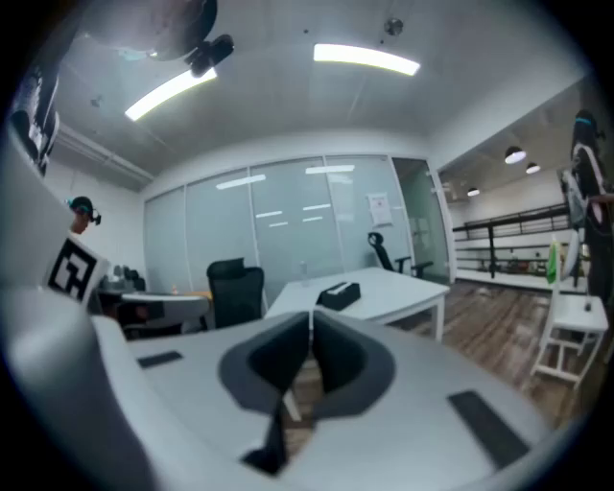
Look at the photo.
Question: What's the depth of the holder at column 339, row 293 in this frame in metres? Answer in JSON.
Answer: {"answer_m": 0.70}

Question: What's the depth of the point at column 317, row 255 in this frame in metres? Answer in JSON.
Answer: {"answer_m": 1.82}

Question: What's the depth of the point at column 202, row 182 in this frame in metres? Answer in JSON.
Answer: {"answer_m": 1.81}

Question: What's the depth of the point at column 308, row 200 in this frame in metres? Answer in JSON.
Answer: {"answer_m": 1.87}

